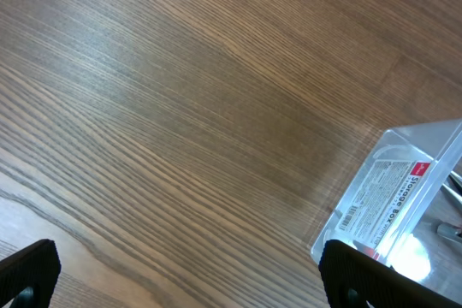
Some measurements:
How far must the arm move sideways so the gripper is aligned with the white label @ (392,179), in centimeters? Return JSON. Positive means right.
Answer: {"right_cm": 17.2}
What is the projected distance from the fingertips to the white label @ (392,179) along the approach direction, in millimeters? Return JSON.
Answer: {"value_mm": 133}
